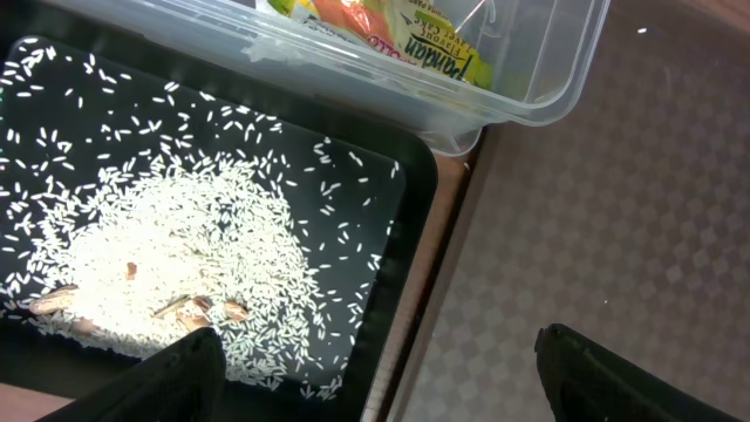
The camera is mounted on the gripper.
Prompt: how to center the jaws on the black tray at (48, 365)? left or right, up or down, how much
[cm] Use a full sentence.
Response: In the wrist camera view, aligning the jaws with the black tray takes a move of 18.9 centimetres to the left and 10.2 centimetres down.

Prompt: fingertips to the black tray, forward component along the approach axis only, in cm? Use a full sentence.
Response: For the fingertips to be even with the black tray, the arm must advance 8.4 centimetres.

